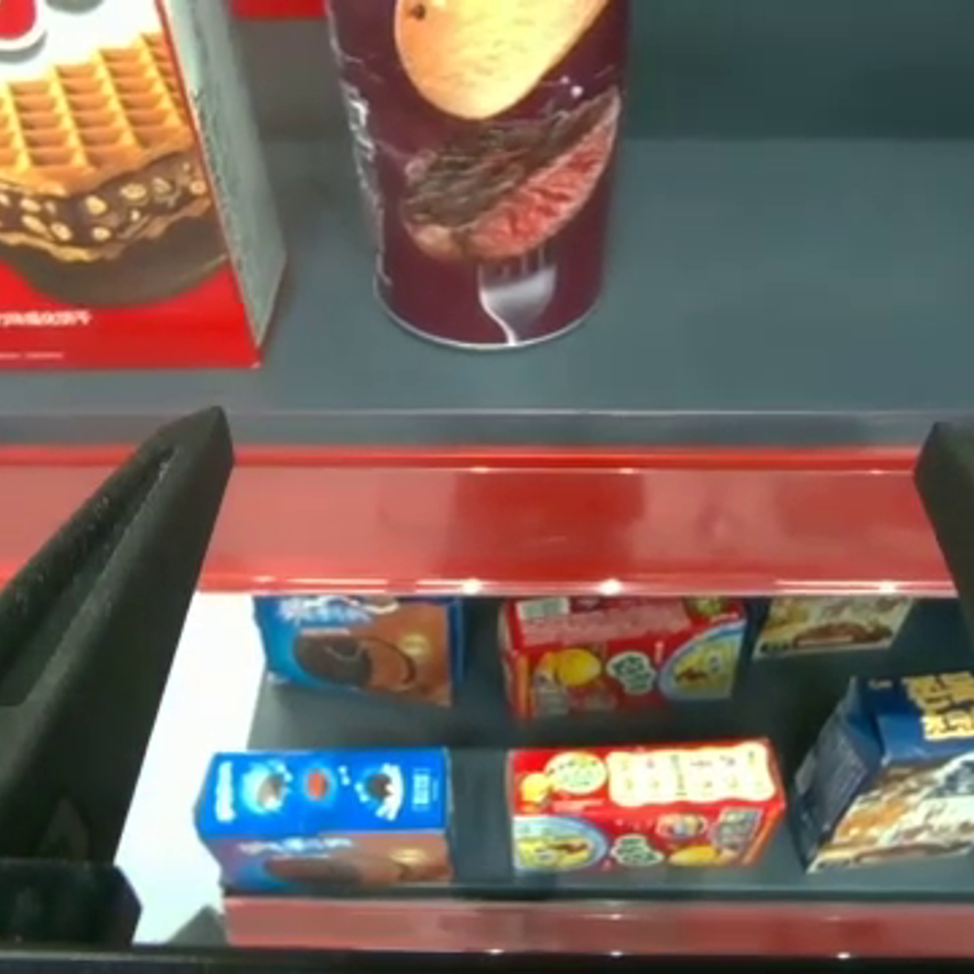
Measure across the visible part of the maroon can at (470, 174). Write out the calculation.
Real size: about 6.0 cm
Endpoints: (358, 174), (612, 174)
Size in pixels = 612 - 358 = 254 px
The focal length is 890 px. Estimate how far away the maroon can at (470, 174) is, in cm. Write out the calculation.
Distance from the camera = focal length * real size / size in pixels = 890 * 6.0 / 254 = 21.0 cm
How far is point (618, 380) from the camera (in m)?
0.221
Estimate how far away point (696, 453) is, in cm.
21.1
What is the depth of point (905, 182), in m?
0.280
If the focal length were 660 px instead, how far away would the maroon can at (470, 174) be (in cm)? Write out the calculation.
Distance from the camera = focal length * real size / size in pixels = 660 * 6.0 / 254 = 15.6 cm
